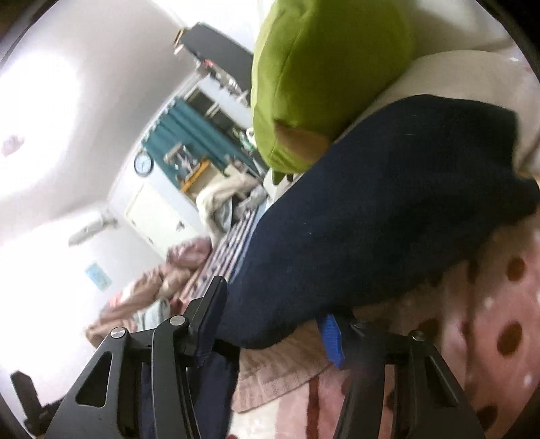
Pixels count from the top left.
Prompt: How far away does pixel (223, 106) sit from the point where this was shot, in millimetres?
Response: 2711 millimetres

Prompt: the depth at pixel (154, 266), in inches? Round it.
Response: 132 inches

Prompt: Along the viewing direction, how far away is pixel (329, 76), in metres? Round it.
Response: 0.12 metres

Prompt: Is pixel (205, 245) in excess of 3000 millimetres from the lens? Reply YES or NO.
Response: NO

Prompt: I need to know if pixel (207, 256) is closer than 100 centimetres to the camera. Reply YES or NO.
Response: NO

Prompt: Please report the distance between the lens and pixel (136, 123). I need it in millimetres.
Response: 2424 millimetres

